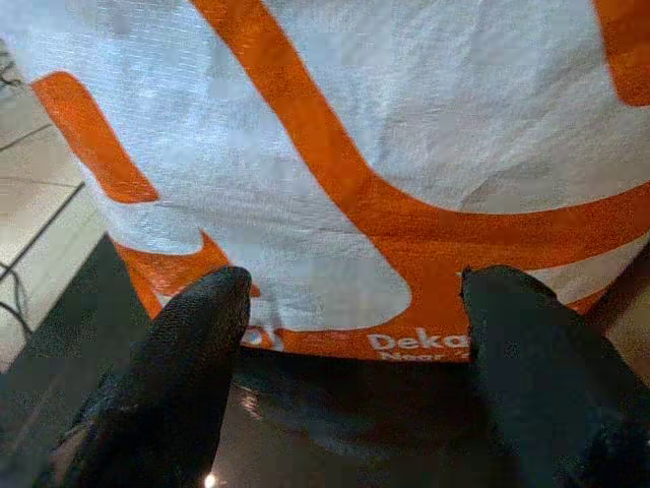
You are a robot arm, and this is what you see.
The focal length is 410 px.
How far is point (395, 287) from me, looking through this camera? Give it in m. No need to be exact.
Approximately 0.19 m.
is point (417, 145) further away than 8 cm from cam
yes
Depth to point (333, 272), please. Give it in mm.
About 184 mm.
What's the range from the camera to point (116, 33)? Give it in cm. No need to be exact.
Roughly 12 cm.
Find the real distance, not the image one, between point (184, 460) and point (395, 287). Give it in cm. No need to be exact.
The distance is about 13 cm.
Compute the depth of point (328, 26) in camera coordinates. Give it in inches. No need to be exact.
Somewhere near 4 in.
